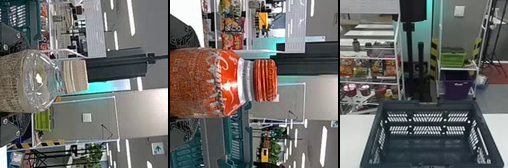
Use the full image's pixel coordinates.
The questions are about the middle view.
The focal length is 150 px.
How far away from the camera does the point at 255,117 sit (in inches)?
97.03

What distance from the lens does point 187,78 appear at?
12.5cm

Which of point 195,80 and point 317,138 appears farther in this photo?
point 317,138

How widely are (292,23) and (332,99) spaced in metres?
1.399

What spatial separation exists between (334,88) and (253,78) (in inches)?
94.38

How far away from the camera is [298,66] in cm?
155.3

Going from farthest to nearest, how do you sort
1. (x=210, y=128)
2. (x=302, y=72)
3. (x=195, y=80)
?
(x=302, y=72)
(x=210, y=128)
(x=195, y=80)

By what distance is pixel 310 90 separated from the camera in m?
2.266

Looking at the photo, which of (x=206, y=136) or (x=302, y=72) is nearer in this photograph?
(x=206, y=136)

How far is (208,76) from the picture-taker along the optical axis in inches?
4.79

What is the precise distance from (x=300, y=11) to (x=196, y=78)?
154.3cm

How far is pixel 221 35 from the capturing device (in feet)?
4.758

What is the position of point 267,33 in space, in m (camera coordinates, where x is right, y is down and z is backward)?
(0.783, -2.913, -8.670)

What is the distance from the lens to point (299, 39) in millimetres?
1471

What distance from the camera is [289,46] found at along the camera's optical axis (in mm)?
1494

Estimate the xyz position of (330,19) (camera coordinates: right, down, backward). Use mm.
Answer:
(2122, -1795, -4137)

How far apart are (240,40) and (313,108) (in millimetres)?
1545

